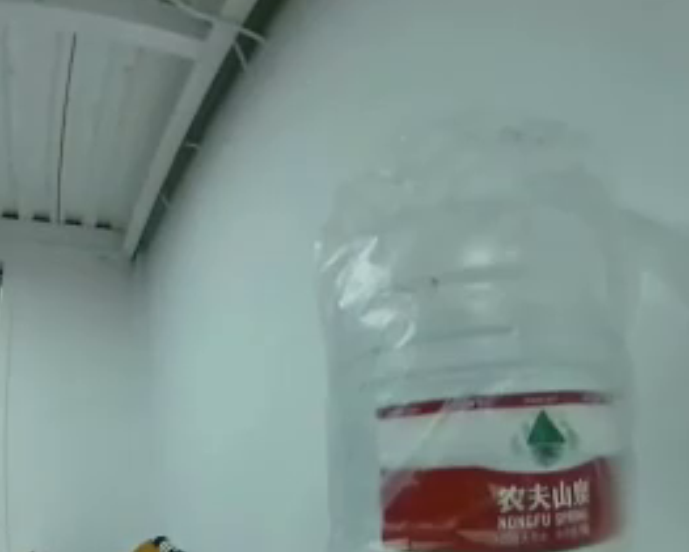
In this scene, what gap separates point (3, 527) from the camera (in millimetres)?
1593

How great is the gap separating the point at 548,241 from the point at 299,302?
83.9cm

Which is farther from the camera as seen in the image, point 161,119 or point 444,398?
point 161,119

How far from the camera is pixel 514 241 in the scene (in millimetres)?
287

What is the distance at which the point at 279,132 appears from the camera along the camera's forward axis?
1377mm

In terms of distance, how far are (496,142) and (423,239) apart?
105mm

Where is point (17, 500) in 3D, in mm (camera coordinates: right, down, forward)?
(-2112, 1321, 1719)

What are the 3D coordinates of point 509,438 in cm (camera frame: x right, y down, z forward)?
(10.5, 9.2, 22.9)

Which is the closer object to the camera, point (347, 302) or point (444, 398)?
point (444, 398)

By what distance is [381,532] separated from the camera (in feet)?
0.768

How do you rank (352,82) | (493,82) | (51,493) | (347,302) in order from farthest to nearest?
1. (51,493)
2. (352,82)
3. (493,82)
4. (347,302)

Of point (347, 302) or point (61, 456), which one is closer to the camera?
point (347, 302)

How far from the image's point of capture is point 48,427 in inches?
80.92

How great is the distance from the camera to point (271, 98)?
1.471 meters

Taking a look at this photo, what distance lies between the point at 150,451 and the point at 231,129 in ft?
6.276

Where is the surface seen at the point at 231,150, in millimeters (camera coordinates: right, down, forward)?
(-449, -545, 1702)

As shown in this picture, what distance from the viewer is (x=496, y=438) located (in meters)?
0.230

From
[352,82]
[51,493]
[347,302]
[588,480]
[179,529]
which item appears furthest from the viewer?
[51,493]

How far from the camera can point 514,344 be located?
254 mm

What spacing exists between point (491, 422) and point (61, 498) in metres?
2.853

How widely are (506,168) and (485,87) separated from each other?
1.620 feet

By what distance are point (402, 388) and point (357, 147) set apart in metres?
0.828

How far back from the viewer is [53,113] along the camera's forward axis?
6.056 feet
